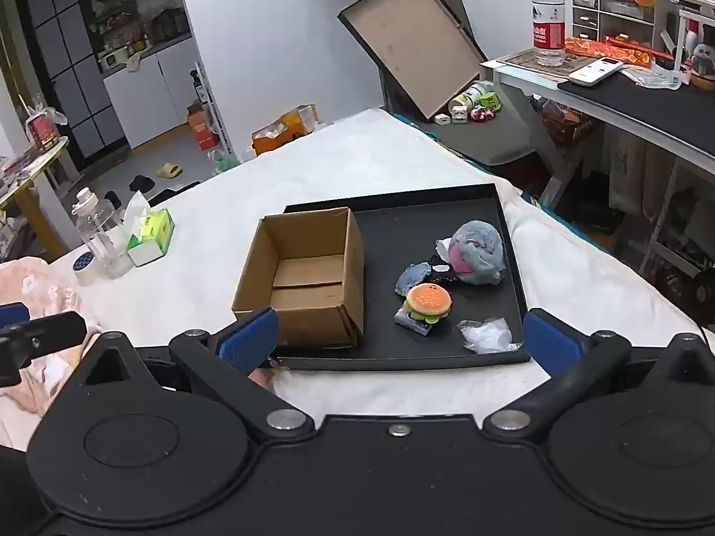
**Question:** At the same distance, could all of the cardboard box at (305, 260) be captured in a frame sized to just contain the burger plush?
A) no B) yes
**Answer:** A

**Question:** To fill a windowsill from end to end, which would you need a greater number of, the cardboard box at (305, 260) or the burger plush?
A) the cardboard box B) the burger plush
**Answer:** B

